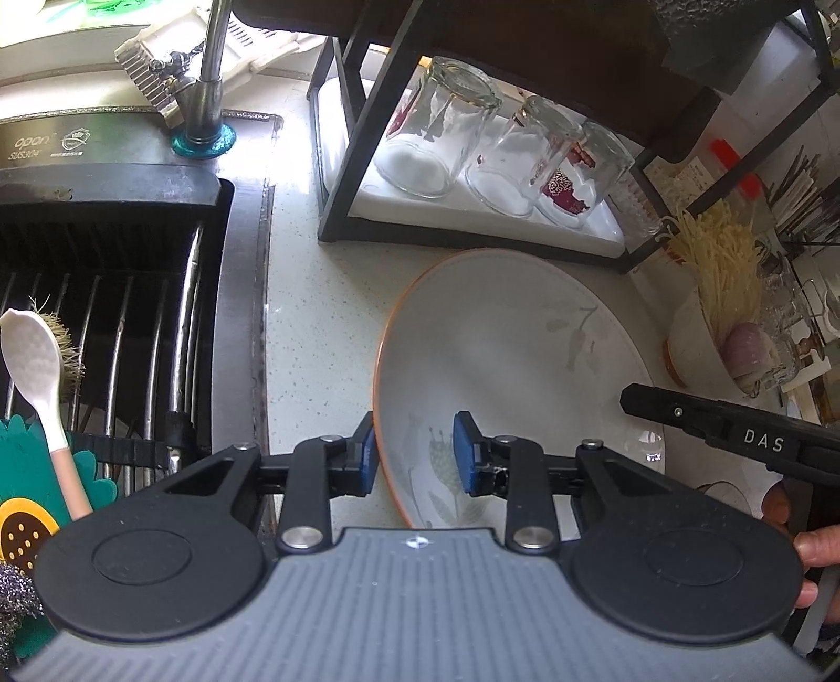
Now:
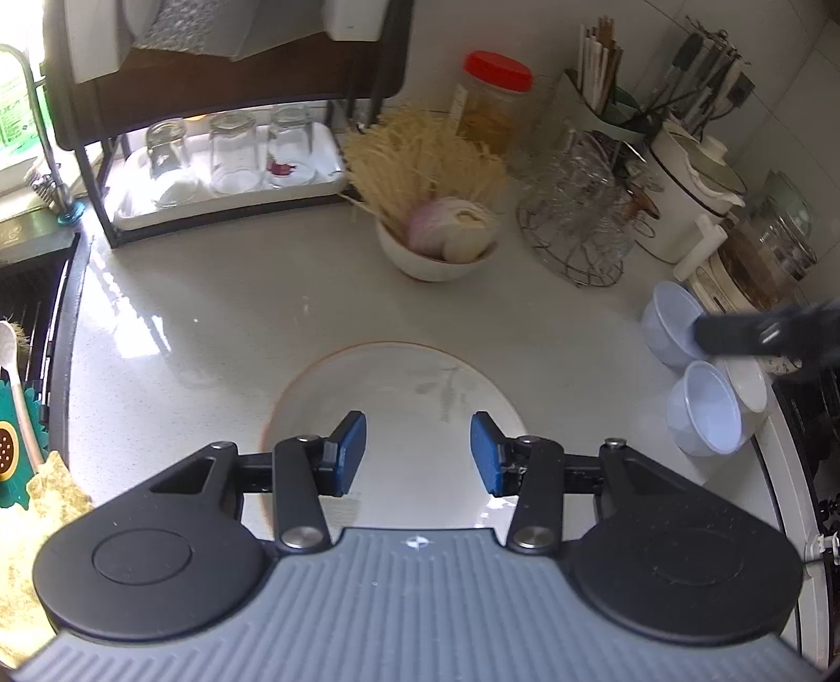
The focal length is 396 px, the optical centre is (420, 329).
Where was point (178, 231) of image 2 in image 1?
[439, 246]
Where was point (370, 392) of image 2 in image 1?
hidden
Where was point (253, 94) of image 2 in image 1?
[580, 94]
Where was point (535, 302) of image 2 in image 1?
hidden
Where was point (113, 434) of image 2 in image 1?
hidden
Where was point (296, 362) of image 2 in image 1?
hidden
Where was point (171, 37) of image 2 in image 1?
out of view
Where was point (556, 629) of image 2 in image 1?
on the gripper
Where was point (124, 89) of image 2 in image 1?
out of view
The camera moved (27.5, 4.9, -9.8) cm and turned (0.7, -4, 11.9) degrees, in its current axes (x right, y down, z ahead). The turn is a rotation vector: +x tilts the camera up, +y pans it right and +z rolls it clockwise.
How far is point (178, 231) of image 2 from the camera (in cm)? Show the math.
Match in image 1: (439, 246)
Lens distortion: too large to triangulate
Depth ≈ 35.2 cm
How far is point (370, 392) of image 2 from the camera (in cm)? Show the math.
Match in image 1: hidden, so can't triangulate
Depth ≈ 30.3 cm
